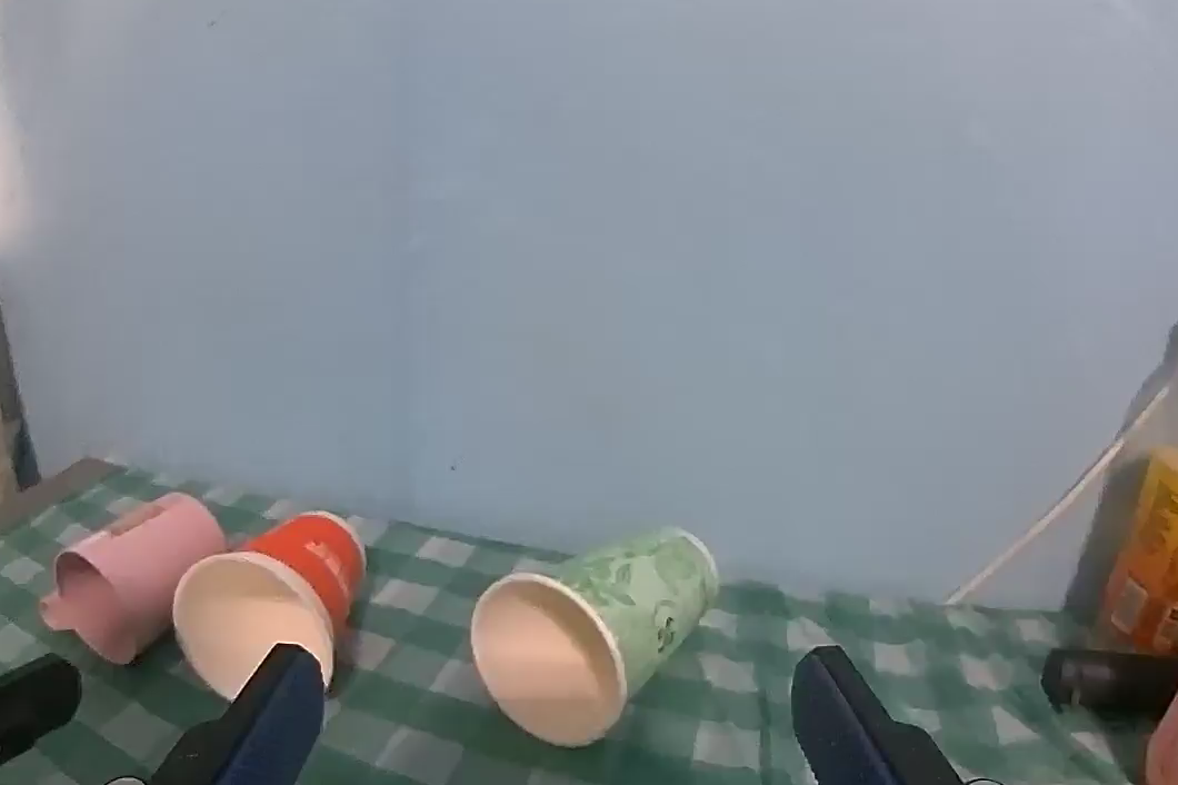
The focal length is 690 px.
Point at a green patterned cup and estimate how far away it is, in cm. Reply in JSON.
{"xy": [565, 645], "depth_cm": 32.2}
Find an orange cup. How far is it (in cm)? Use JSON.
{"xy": [287, 585], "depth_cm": 31.3}
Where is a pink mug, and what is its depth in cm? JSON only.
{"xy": [120, 575], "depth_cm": 30.5}
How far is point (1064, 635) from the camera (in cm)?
37.9
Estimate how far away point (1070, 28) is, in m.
0.261
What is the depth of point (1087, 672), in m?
0.306
